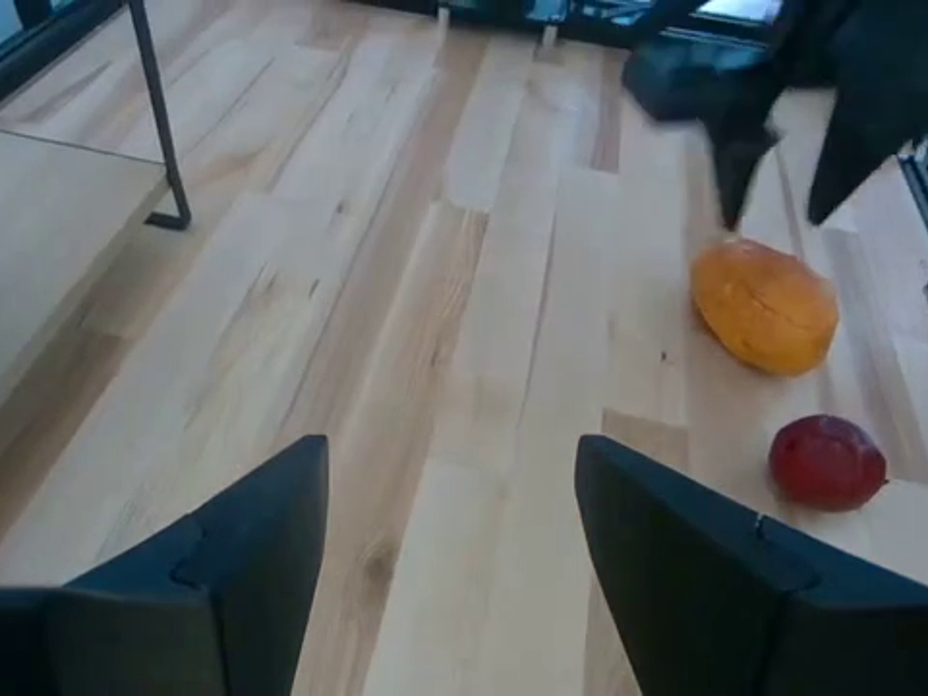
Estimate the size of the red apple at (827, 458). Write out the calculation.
True size: about 4.7 cm
Edges: (827, 416), (827, 511)
Size in the image = 511 - 416 = 95 px
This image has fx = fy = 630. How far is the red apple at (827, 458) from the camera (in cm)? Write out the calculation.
Distance from the camera = focal length * true size / size in the image = 630 * 4.7 / 95 = 31.2 cm
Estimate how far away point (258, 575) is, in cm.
6.7
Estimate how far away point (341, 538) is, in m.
0.30
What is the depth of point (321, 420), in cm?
33.9
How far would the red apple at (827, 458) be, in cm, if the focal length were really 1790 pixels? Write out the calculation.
Distance from the camera = focal length * true size / size in the image = 1790 * 4.7 / 95 = 88.6 cm
